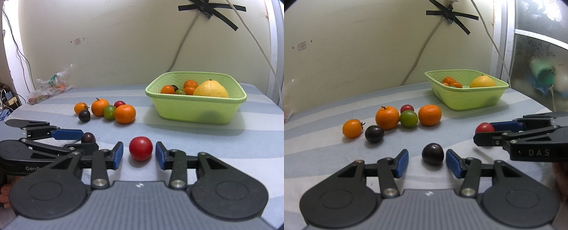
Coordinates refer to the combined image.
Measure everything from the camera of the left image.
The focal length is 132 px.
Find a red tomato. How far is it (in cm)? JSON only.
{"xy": [140, 148], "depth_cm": 13.5}
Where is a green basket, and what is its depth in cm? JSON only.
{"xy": [197, 113], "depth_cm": 19.0}
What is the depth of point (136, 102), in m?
0.324
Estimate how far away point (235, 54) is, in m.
0.314
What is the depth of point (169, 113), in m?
0.218
